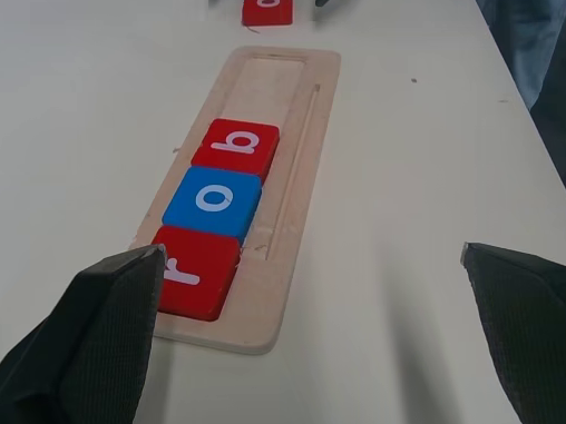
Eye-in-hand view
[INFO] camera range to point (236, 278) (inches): 5.8
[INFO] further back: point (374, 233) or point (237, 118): point (237, 118)
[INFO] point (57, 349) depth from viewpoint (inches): 2.4
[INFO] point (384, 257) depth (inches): 6.3
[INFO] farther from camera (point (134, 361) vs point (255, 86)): point (255, 86)
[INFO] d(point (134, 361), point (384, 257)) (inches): 4.0
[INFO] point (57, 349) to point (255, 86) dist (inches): 7.2
